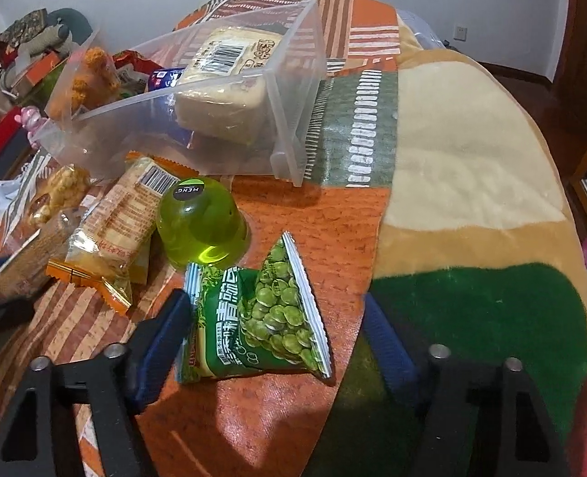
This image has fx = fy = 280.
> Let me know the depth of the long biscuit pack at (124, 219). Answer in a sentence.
The distance between the lens and the long biscuit pack at (124, 219) is 13 cm.
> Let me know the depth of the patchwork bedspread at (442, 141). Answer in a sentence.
The distance between the lens and the patchwork bedspread at (442, 141) is 16 cm.
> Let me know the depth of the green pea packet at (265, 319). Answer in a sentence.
The distance between the lens and the green pea packet at (265, 319) is 9 cm.
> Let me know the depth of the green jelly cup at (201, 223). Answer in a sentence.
The distance between the lens and the green jelly cup at (201, 223) is 13 cm.
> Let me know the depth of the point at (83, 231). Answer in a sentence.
The distance between the lens and the point at (83, 231) is 11 cm.
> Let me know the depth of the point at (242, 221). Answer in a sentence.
The distance between the lens and the point at (242, 221) is 15 cm.
